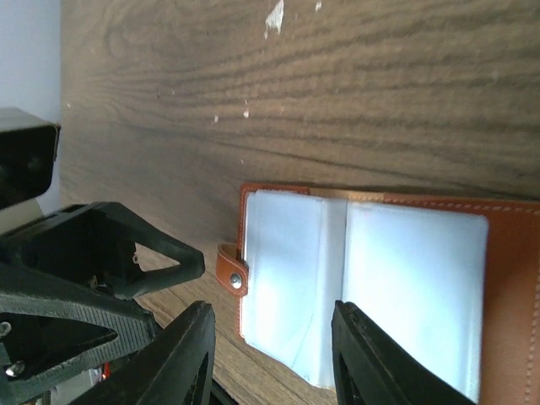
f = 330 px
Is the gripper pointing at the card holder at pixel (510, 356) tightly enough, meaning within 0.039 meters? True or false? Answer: false
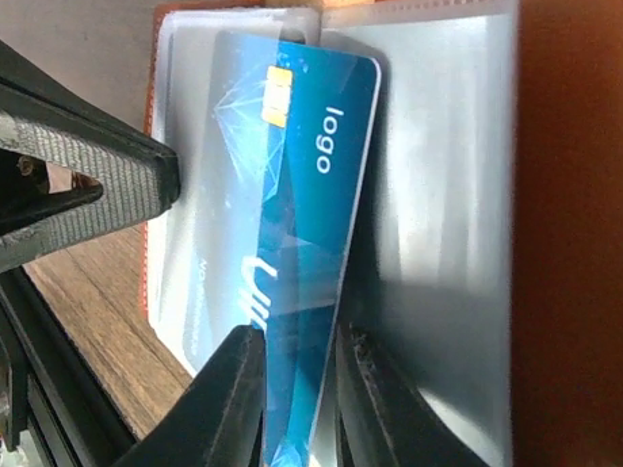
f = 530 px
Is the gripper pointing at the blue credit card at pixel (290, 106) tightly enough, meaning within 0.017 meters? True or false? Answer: false
